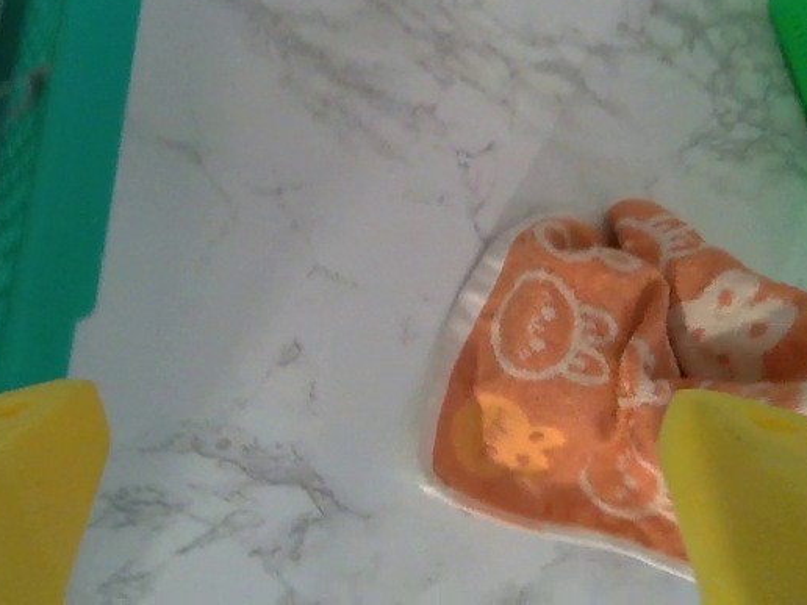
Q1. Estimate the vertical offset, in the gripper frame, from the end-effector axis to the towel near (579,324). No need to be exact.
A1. 11 cm down

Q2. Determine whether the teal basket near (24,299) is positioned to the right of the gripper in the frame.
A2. no

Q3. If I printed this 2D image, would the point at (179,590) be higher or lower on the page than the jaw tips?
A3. lower

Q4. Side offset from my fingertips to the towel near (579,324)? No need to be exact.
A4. 9 cm right

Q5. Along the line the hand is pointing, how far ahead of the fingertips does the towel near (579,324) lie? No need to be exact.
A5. 16 cm

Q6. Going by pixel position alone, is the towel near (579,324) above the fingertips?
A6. yes

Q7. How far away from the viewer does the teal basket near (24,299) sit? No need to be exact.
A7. 13 cm

